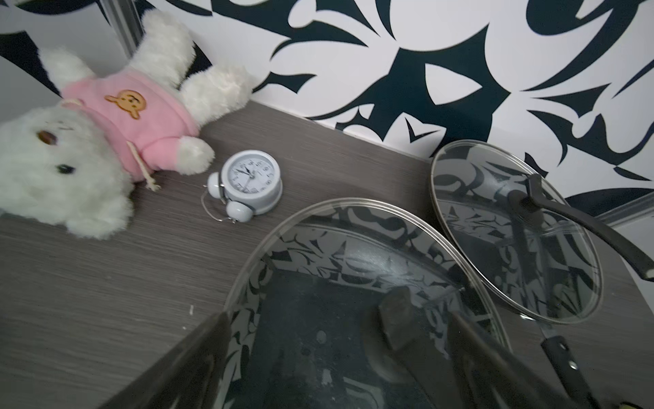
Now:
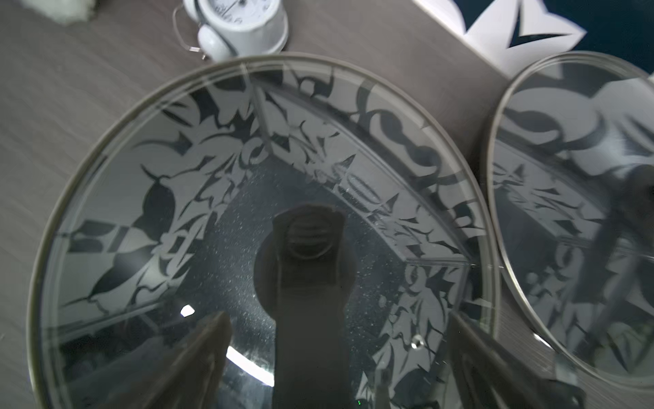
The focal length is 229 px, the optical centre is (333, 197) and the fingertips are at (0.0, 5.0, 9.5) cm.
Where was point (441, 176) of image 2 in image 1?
[409, 233]
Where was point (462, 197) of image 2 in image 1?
[429, 242]
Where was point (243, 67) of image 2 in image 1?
[285, 227]
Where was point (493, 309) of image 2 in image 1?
[495, 316]
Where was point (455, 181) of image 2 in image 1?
[419, 232]
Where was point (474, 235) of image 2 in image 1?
[450, 267]
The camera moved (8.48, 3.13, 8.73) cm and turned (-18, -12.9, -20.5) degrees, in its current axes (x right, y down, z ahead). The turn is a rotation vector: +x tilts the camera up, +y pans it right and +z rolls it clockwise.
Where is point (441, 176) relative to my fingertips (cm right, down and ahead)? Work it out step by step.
In image 1: (409, 233)
Lens distortion: small, but non-square pixels can throw off triangulation
Depth by eye ≈ 20.2 cm
Right of the camera ≈ 9.5 cm
Down from the camera ≈ -1.7 cm
Offset = (right, down, depth) - fingertips = (9.5, -1.7, 20.2) - (0.0, 5.0, 9.5) = (9.5, -6.7, 10.7) cm
Would closing now pinch that exact spot? no
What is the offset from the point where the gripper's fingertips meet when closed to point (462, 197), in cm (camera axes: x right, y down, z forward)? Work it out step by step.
In image 1: (429, 242)
Lens distortion: small, but non-square pixels can throw off triangulation
Depth by eye ≈ 19.3 cm
Right of the camera = (x - centre x) * depth / focal length = (462 - 333) * 19.3 / 229 = 10.9 cm
Down from the camera = (y - centre y) * depth / focal length = (197 - 197) * 19.3 / 229 = 0.0 cm
Offset = (right, down, depth) - fingertips = (10.9, 0.0, 19.3) - (0.0, 5.0, 9.5) = (10.9, -5.0, 9.8) cm
Would closing now pinch that exact spot? no
